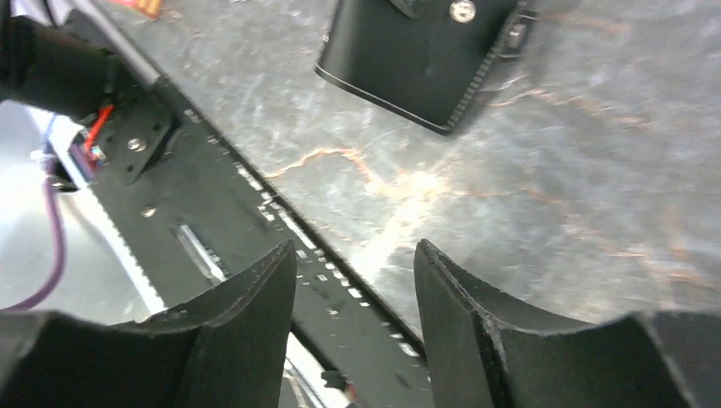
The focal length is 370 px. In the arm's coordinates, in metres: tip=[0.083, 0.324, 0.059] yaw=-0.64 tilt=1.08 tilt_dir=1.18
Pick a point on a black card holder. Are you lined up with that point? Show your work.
Black card holder: pixel (409, 55)
Spot straight below the gripper: (398, 249)
Gap right in the picture ≈ 0.022 m
Gap up in the picture ≈ 0.085 m
Picture right, in the arm's axes = (cos(yaw), sin(yaw)) = (cos(-0.64), sin(-0.64)) = (0.802, -0.597)
Picture up, in the arm's axes = (-sin(yaw), cos(yaw)) = (0.597, 0.802)
Move = gap right × picture right + gap up × picture up = 0.022 × (0.802, -0.597) + 0.085 × (0.597, 0.802) = (0.068, 0.055) m
Target = tip + move = (0.083, 0.324) + (0.068, 0.055) = (0.151, 0.379) m
Length of the move = √(0.068² + 0.055²) = 0.087 m
Lined up (within 0.02 m)? 0.087 ≥ 0.02, so no
